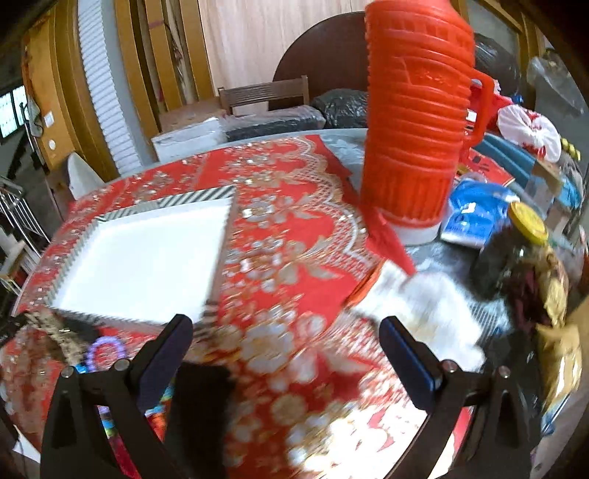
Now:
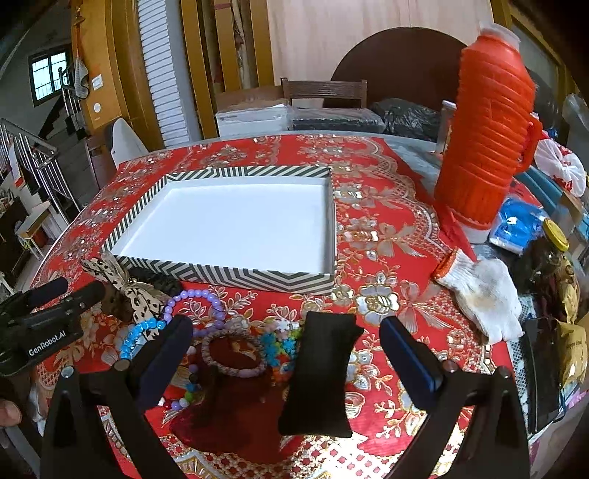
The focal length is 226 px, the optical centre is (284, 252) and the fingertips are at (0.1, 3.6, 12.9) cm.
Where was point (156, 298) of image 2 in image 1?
[80, 346]
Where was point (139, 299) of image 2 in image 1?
[69, 347]
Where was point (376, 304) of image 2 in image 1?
[264, 347]
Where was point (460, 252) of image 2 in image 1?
[388, 265]
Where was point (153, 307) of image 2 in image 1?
[78, 354]
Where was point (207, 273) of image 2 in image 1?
[110, 322]
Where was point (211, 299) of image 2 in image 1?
[117, 345]
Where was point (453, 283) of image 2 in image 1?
[372, 311]
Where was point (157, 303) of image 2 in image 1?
[81, 351]
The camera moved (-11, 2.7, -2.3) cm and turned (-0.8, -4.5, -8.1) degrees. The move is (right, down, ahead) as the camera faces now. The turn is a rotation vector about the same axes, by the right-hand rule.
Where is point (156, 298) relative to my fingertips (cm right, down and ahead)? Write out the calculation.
Same point in image 1: (80, 346)
Lens distortion: too large to triangulate
Estimated depth ≈ 21.2 cm
Right of the camera ≈ -13.8 cm
Down from the camera ≈ 5.0 cm
Offset = (right, down, depth) − fingertips = (-13.8, 5.0, 21.2) − (0.1, 3.6, 12.9) = (-13.9, 1.4, 8.3) cm
Between the fingers? no
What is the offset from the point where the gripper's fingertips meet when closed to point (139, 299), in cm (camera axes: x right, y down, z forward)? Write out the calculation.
Same point in image 1: (69, 347)
Lens distortion: too large to triangulate
Estimated depth ≈ 21.2 cm
Right of the camera ≈ -16.3 cm
Down from the camera ≈ 5.3 cm
Offset = (right, down, depth) − fingertips = (-16.3, 5.3, 21.2) − (0.1, 3.6, 12.9) = (-16.4, 1.7, 8.3) cm
Between the fingers? no
